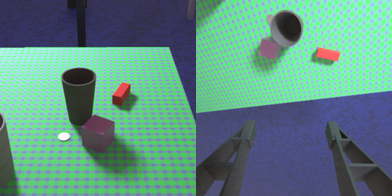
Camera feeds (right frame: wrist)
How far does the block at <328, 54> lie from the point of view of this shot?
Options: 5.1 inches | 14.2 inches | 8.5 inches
14.2 inches

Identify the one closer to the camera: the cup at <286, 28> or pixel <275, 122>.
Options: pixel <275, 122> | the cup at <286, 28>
the cup at <286, 28>

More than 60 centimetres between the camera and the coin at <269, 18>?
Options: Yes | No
No

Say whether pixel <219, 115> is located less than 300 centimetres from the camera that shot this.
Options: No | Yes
Yes

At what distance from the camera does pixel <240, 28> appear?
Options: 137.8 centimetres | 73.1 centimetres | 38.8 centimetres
38.8 centimetres

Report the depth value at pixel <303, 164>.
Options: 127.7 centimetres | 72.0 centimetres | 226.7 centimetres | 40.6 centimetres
226.7 centimetres

